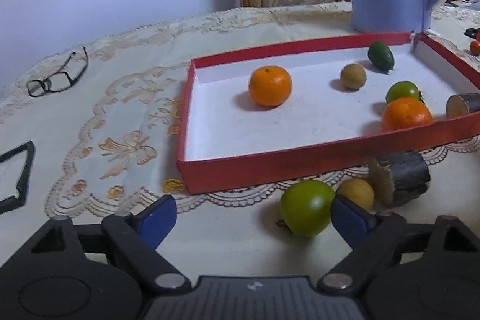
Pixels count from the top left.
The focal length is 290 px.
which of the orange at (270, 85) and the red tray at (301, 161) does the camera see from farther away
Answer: The orange is further.
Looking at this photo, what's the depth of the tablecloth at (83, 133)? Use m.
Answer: It's roughly 0.300 meters from the lens.
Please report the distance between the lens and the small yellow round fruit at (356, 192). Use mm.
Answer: The depth is 170 millimeters.
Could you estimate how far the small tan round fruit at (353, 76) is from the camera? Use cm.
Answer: It's about 29.1 centimeters away.
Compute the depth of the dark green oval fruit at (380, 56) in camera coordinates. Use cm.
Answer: Looks like 32.1 centimeters.
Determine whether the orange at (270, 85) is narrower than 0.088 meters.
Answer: yep
